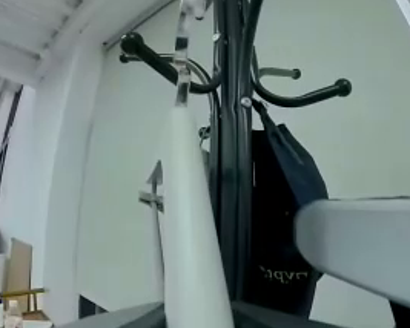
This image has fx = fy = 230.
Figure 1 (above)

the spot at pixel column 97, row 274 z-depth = 1.107 meters
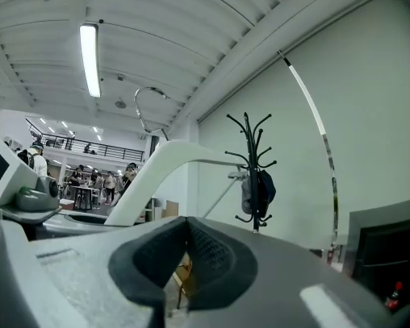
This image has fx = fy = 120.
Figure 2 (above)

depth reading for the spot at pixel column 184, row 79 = 1.745 meters
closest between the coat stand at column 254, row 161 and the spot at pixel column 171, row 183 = the coat stand at column 254, row 161
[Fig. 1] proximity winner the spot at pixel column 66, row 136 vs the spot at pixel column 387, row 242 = the spot at pixel column 387, row 242
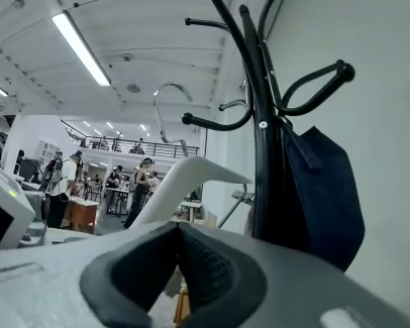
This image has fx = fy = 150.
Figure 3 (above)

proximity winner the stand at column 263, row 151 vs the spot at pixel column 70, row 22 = the stand at column 263, row 151
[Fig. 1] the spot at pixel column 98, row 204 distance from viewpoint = 1.244 meters
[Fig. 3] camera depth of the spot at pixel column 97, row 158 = 3.601 meters
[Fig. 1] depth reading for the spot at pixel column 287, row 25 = 0.799 meters
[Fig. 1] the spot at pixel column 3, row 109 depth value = 4.422 meters
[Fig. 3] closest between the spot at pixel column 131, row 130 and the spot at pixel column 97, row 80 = the spot at pixel column 97, row 80
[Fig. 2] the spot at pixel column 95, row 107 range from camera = 1.870 meters
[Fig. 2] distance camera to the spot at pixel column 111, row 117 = 2.263 meters
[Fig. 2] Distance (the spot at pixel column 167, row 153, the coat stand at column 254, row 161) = 0.691 meters
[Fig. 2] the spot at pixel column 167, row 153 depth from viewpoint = 0.149 meters
